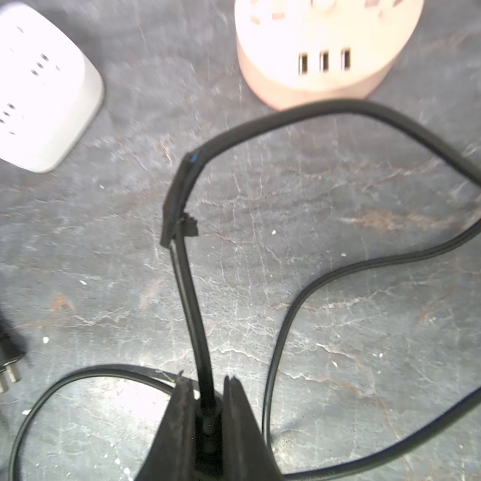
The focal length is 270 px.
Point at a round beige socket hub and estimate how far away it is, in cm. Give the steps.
Pixel: (316, 49)
Endpoints: (237, 54), (398, 54)
Apparent span = 398 - 237 = 161 px
True span ~ 9.3 cm
Depth = focal length * true span / apparent span = 270 * 9.3 / 161 = 15.6 cm
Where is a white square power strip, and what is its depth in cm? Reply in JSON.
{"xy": [27, 85], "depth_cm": 19.8}
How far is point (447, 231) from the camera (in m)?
0.17
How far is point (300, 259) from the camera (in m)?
0.18
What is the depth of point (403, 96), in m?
0.18
